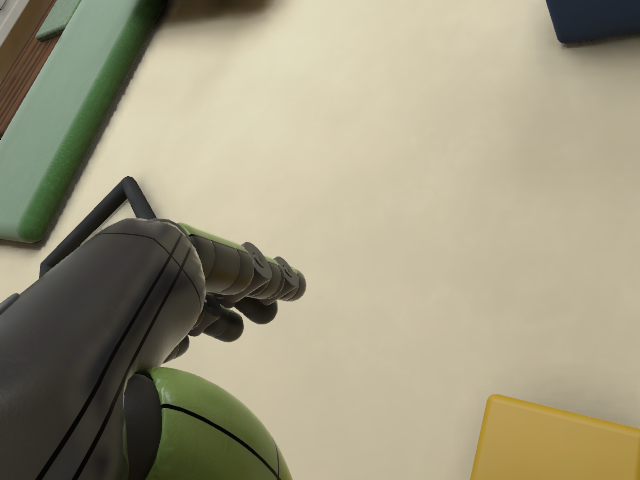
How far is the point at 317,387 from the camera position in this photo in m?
0.481

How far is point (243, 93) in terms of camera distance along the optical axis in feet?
2.524

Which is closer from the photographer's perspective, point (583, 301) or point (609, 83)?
point (583, 301)

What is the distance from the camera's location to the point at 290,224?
594mm

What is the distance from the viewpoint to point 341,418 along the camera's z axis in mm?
454

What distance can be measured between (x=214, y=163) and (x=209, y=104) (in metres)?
0.130

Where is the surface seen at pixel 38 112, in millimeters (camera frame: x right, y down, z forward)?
(-575, -261, 1075)

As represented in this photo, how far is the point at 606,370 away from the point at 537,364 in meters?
0.045

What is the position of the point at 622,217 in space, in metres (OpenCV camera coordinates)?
(0.229, -0.017, 0.398)

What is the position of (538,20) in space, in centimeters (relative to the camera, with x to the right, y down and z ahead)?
(21.8, -21.9, 52.5)

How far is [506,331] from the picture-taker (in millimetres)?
409

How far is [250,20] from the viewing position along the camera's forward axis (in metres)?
0.854

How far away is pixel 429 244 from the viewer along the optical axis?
48.2cm

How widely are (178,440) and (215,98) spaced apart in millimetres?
772

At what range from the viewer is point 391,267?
1.620ft

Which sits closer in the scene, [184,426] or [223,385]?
[184,426]

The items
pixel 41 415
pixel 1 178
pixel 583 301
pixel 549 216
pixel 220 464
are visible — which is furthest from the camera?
pixel 1 178

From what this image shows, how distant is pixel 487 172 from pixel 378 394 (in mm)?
222

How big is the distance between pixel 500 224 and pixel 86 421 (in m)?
0.420

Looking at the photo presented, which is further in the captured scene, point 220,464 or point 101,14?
point 101,14

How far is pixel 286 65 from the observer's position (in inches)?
29.10

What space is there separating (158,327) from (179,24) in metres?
1.019

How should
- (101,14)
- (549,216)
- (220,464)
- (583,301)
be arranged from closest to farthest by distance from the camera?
(220,464), (583,301), (549,216), (101,14)
